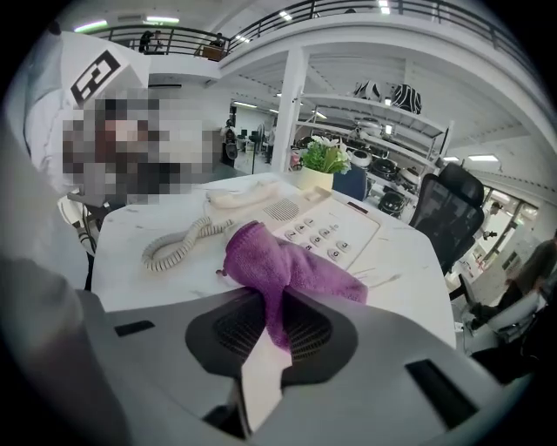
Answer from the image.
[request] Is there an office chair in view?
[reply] Yes, there is a black office chair on the right.
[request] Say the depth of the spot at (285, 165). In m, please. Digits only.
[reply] 2.09
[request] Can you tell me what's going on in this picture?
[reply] A gripper is holding a piece of fabric over a white table with a corded telephone and a potted plant, in a large indoor space with shelves and a railed upper level.
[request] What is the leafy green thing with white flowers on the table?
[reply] It's a potted plant.
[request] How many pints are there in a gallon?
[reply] Eight pints
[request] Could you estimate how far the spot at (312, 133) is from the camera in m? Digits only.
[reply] 2.11
